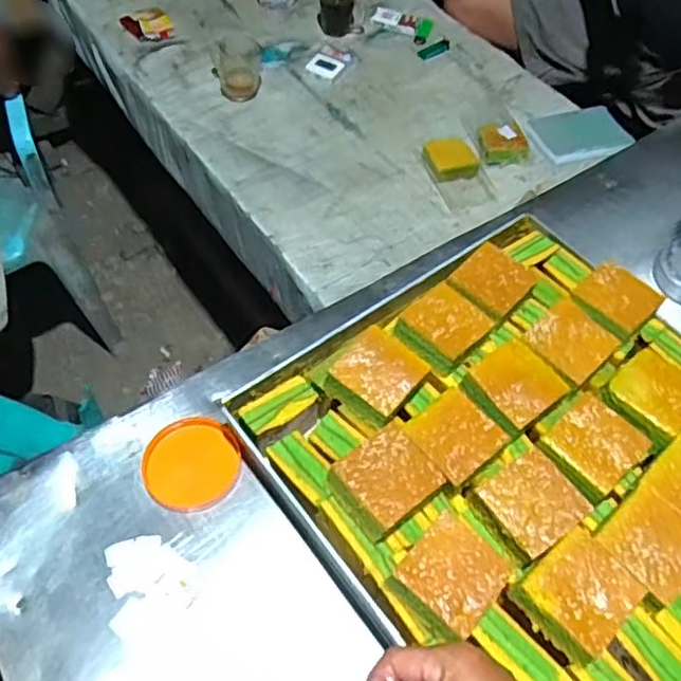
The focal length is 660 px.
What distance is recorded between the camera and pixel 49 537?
0.635 meters

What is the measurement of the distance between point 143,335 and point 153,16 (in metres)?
0.789

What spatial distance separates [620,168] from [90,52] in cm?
103.8

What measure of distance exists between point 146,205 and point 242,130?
0.778m

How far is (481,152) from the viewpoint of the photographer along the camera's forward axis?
1.128 meters

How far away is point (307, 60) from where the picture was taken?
126.9 centimetres

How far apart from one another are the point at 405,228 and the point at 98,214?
4.273ft

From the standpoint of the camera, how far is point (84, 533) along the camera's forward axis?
63.7 centimetres

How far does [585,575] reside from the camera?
524 millimetres

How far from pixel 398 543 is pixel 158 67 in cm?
101.0

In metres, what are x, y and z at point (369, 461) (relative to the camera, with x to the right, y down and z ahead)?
(0.025, 0.105, 0.570)

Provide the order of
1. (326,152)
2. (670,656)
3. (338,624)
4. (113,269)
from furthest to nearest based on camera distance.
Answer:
(113,269), (326,152), (338,624), (670,656)

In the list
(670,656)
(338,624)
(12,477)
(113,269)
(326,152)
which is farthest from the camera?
(113,269)

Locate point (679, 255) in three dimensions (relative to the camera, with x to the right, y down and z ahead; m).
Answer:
(0.410, -0.103, 0.794)

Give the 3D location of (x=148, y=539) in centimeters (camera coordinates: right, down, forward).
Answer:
(-18.4, 19.2, 63.0)

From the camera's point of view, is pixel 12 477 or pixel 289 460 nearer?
pixel 289 460

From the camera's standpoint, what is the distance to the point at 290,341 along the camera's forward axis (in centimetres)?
78.5

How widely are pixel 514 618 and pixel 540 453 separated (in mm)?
139

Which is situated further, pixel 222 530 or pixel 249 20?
pixel 249 20

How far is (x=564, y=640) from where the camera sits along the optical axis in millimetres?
515

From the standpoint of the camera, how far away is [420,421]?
59.7cm

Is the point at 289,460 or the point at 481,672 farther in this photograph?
the point at 289,460

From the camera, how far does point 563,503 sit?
0.553m
